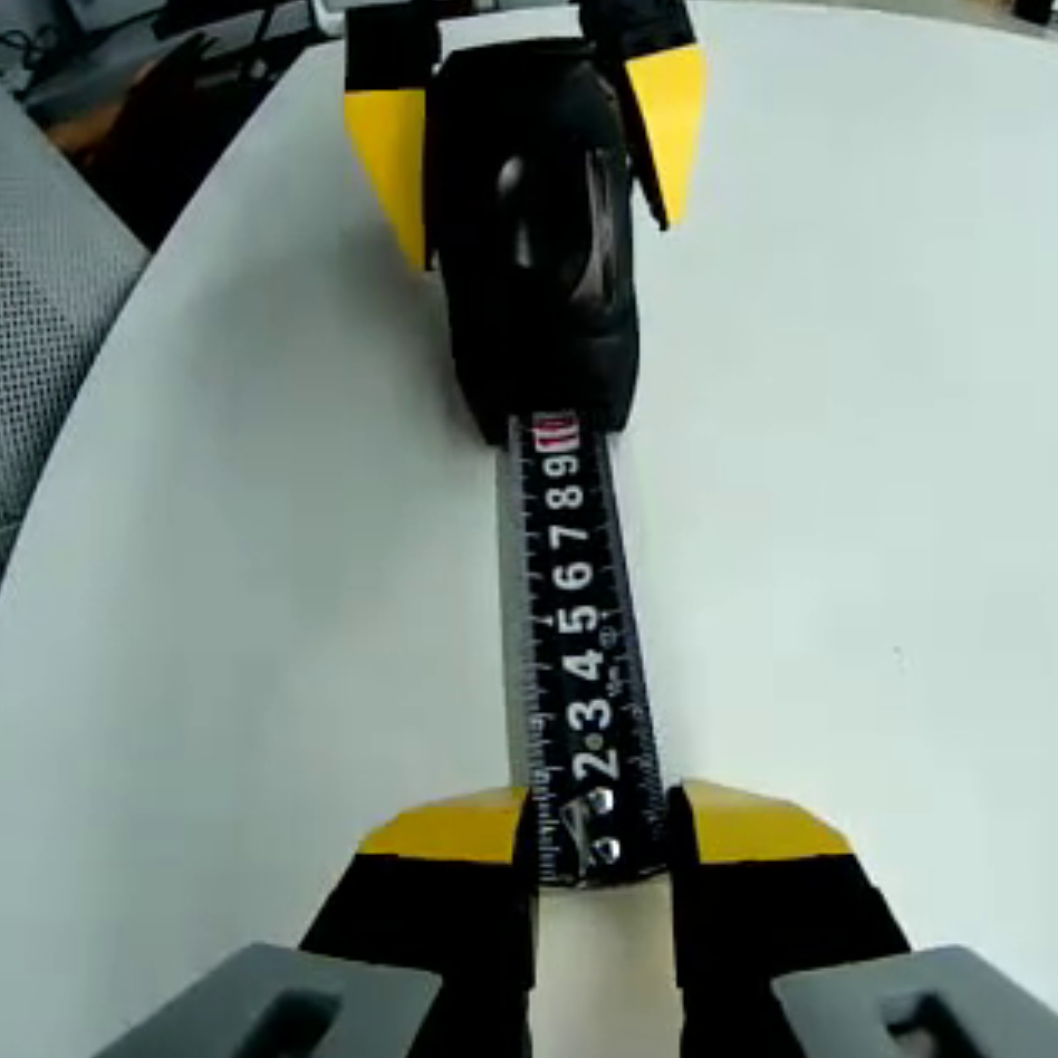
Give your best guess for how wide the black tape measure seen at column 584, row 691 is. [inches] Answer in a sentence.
A grasp on the black tape measure seen at column 584, row 691 requires a jaw opening of about 0.9in.
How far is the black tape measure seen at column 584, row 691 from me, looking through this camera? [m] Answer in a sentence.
In camera coordinates, the black tape measure seen at column 584, row 691 has a depth of 0.130m.
